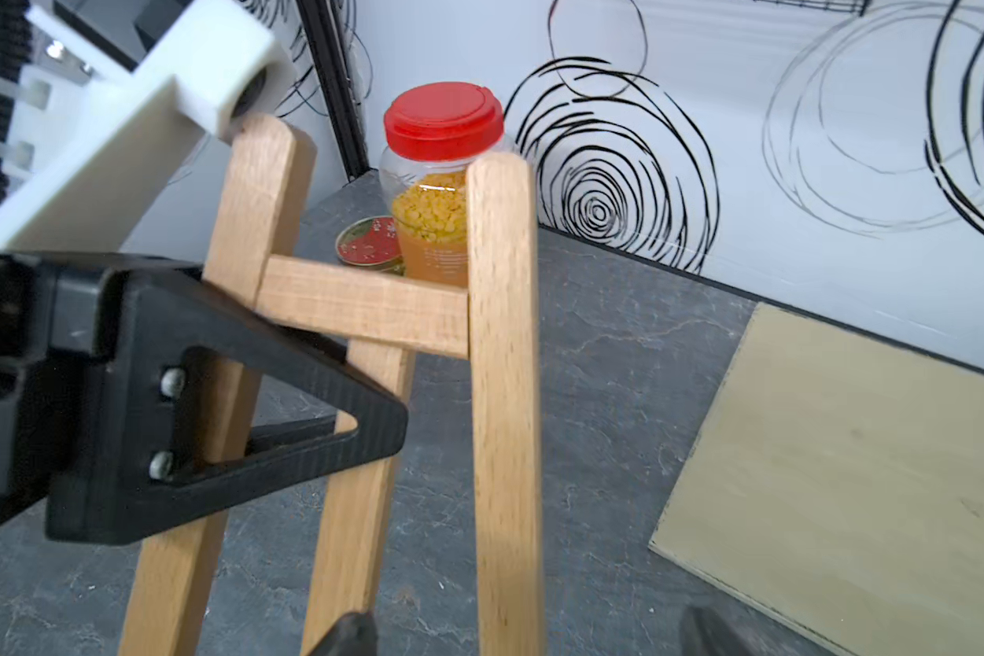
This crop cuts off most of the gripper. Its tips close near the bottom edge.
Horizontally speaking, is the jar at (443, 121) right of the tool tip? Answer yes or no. No.
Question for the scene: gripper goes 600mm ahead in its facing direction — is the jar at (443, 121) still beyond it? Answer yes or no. No.
